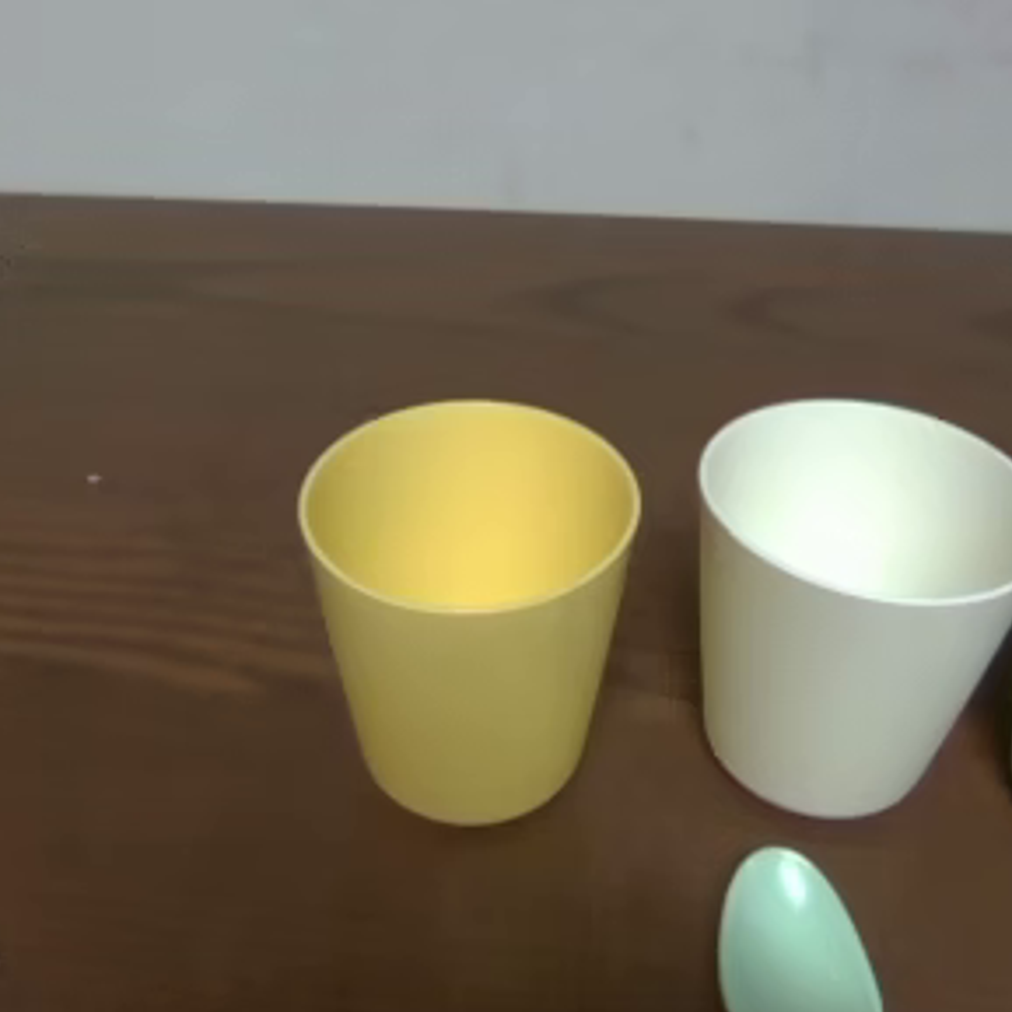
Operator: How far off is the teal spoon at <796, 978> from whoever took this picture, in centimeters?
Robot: Roughly 23.9 cm.
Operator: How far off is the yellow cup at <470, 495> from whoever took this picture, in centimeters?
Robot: Roughly 29.3 cm.
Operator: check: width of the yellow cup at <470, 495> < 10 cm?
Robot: Yes.
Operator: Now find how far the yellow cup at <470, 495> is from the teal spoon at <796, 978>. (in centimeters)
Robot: Roughly 13.5 cm.
